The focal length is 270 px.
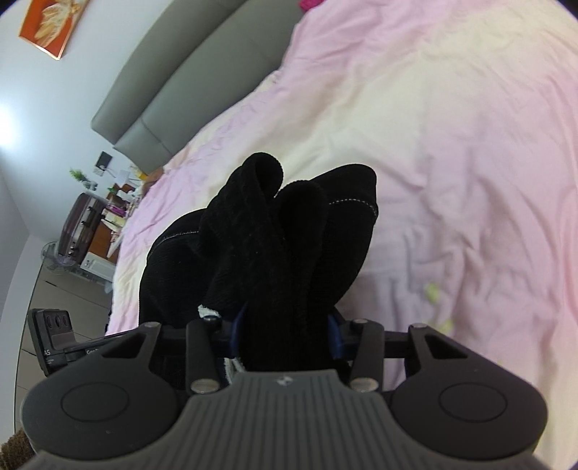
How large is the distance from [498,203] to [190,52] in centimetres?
105.7

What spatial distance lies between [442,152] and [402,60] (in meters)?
0.201

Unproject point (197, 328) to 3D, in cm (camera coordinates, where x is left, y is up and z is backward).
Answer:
(3.1, -3.0, -8.6)

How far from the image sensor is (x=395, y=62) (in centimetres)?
33.5

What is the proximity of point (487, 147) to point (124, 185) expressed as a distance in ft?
6.099

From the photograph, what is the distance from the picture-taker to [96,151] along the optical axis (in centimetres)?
132.8

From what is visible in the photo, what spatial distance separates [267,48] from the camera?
2.338ft

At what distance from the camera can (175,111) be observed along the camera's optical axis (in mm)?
952

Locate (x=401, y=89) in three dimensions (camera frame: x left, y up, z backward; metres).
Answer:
(-0.163, 0.220, -0.318)

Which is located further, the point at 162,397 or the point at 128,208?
the point at 128,208

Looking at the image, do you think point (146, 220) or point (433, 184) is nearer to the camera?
point (433, 184)

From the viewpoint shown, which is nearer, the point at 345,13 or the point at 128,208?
the point at 345,13

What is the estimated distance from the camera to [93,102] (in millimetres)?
1036

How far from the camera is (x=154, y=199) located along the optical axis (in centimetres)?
89.2

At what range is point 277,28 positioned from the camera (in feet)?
2.153

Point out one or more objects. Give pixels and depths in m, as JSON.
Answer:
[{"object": "headboard", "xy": [173, 109], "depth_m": 0.945}]

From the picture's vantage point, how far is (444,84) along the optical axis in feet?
0.876

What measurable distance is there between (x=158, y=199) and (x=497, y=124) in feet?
3.120
